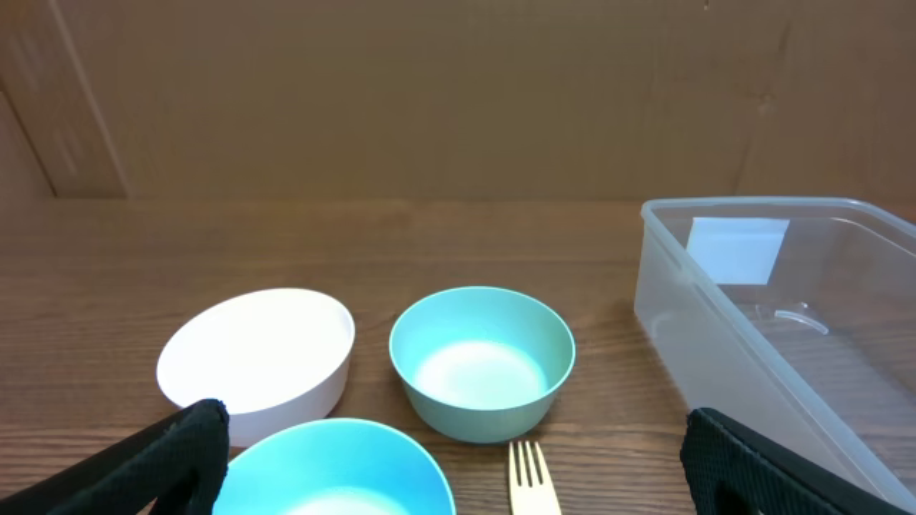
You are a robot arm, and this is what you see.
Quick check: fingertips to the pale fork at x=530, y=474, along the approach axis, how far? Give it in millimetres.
115 millimetres
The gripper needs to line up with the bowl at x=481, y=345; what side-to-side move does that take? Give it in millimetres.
right: 17 millimetres
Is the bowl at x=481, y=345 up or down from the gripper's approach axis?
down
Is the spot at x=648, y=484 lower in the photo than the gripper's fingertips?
yes
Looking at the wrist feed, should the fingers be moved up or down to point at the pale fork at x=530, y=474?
down
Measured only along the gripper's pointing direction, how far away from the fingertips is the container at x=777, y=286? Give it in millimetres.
281 millimetres
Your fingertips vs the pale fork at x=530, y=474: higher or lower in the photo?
higher
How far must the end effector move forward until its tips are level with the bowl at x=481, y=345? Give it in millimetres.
219 millimetres
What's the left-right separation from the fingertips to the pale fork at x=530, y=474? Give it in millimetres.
right: 41 millimetres
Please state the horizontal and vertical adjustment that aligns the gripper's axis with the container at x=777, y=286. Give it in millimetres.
right: 278 millimetres; down: 127 millimetres
